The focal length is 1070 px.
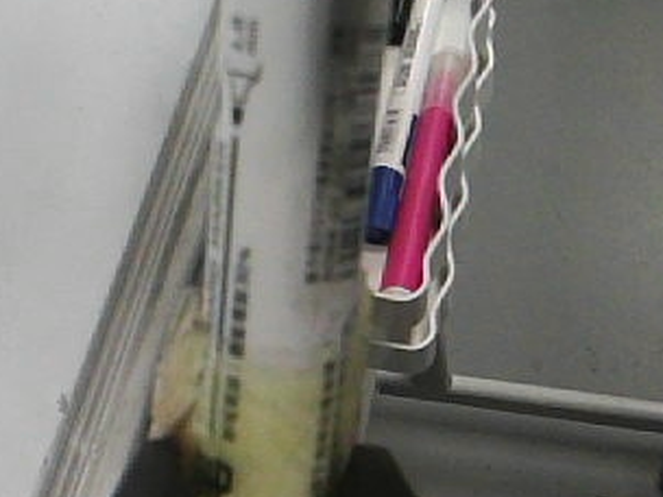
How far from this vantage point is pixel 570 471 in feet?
3.658

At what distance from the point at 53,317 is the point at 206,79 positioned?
0.239ft

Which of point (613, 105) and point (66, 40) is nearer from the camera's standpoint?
point (66, 40)

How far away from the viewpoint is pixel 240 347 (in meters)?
0.101

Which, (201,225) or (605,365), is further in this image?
(605,365)

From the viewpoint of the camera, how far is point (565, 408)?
1.100 m

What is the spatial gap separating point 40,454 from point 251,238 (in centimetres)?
14.6

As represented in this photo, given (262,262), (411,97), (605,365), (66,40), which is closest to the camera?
(262,262)

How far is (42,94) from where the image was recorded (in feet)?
0.882

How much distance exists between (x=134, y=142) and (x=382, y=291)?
18.4 centimetres

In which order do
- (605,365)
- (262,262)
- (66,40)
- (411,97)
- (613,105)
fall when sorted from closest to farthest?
1. (262,262)
2. (66,40)
3. (411,97)
4. (605,365)
5. (613,105)

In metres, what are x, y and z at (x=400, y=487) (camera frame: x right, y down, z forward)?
(0.007, 0.023, 0.105)

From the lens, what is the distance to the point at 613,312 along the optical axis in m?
1.189

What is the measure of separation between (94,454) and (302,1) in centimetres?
15.6

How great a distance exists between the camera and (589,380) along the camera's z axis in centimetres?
115.3

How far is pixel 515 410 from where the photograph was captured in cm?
111.2

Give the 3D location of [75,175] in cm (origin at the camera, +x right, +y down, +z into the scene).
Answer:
(-6.3, -1.8, 25.9)

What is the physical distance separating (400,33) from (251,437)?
15.60 inches

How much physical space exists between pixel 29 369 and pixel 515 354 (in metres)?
0.979

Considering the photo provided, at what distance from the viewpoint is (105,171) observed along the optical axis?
25.9 cm

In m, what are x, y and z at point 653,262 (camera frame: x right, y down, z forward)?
(0.353, 0.015, 1.214)

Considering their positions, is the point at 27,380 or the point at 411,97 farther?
the point at 411,97

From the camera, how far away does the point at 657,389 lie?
1142mm
